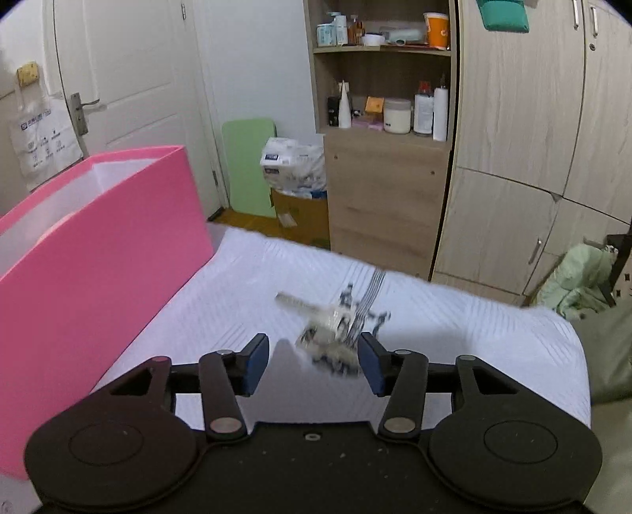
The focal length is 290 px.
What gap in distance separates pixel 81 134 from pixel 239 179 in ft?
3.23

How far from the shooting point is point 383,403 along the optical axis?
0.501ft

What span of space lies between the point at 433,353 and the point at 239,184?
5.619ft

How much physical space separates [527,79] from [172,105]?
157.6 centimetres

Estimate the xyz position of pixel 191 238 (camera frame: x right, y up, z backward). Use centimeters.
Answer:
(-10.1, 3.2, -23.3)

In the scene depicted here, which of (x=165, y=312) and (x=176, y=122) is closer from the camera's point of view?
(x=165, y=312)

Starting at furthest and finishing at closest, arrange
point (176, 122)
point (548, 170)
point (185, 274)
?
point (176, 122)
point (548, 170)
point (185, 274)

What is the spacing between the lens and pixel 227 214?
180.1 centimetres

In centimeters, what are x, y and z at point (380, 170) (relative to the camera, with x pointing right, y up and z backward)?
(24.3, 37.1, -96.7)

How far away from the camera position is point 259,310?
212mm

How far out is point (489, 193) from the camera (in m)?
0.79

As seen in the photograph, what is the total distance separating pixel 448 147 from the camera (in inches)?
31.95

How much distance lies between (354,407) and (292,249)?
0.15 meters

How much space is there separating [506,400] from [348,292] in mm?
162

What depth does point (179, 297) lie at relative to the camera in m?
0.23

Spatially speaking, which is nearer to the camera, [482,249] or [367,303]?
[367,303]

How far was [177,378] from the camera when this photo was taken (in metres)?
0.09

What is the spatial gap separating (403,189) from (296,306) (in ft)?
2.92

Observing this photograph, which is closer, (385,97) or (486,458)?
(486,458)

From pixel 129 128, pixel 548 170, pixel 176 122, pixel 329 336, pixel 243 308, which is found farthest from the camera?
pixel 176 122

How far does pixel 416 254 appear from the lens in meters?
1.12

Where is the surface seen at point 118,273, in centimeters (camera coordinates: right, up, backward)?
(-13.3, 0.2, -17.1)

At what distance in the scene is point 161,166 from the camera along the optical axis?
0.602 ft
